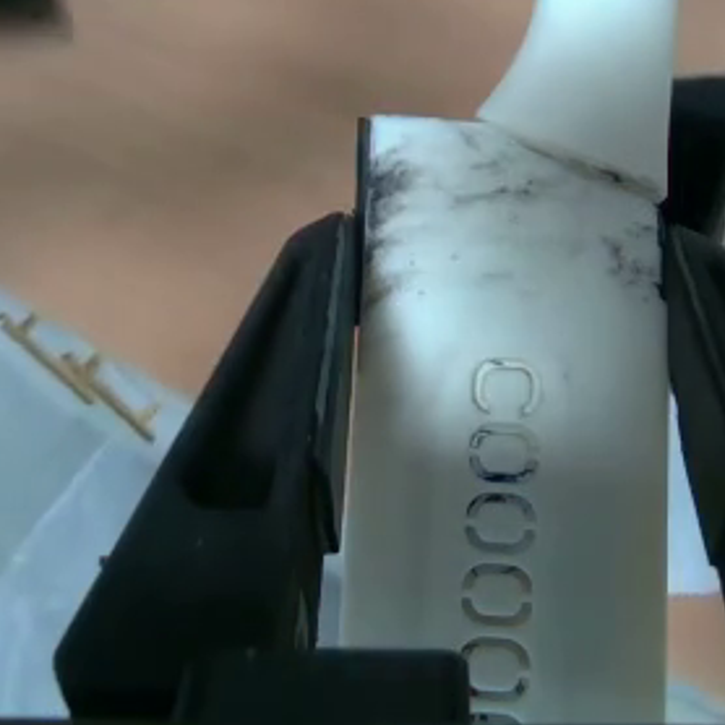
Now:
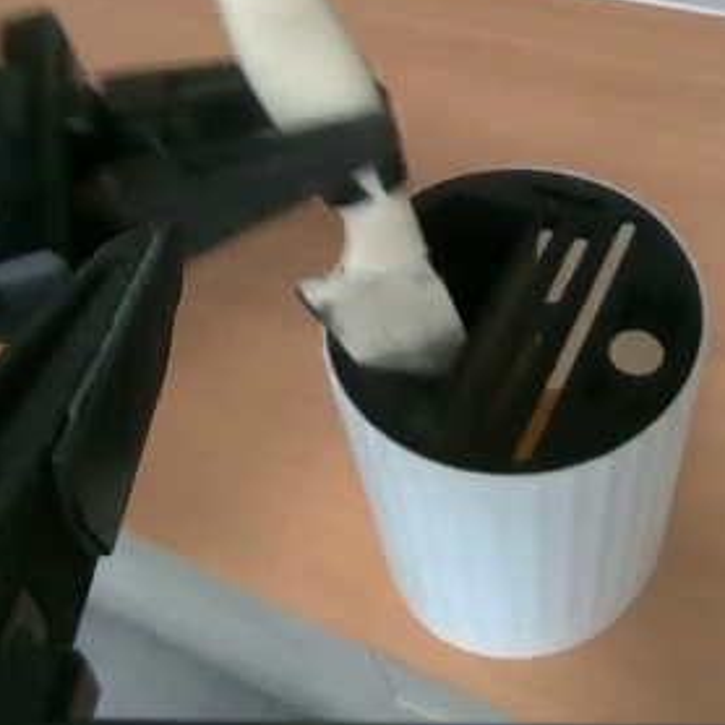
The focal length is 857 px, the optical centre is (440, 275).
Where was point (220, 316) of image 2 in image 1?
hidden
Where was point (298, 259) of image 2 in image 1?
hidden
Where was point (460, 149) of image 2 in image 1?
hidden
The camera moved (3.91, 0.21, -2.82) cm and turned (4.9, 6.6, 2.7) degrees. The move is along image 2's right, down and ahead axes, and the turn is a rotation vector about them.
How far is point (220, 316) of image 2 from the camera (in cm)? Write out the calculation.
Match in image 1: hidden, so can't triangulate
Depth by eye ≈ 62.8 cm
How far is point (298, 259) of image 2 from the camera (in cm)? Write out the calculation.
Match in image 1: hidden, so can't triangulate
Depth by eye ≈ 65.4 cm
